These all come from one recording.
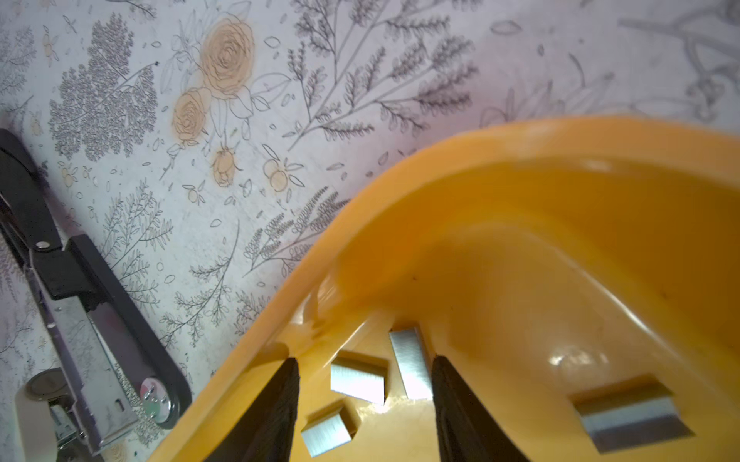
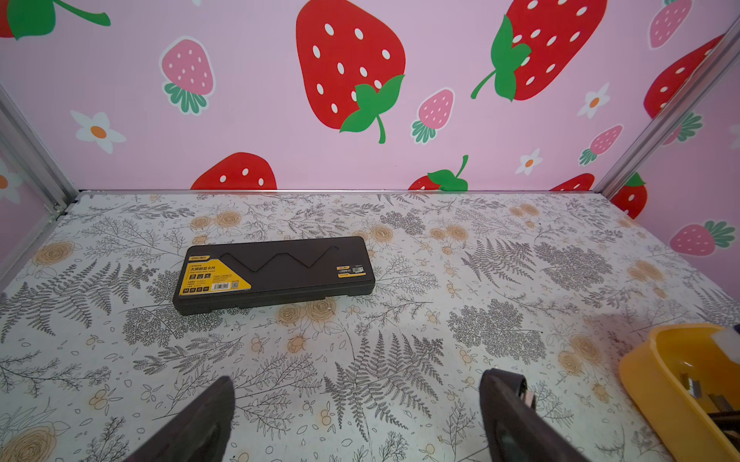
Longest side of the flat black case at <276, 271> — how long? That's around 24.5 centimeters.
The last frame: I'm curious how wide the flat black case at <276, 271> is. 8.9 centimeters or so.
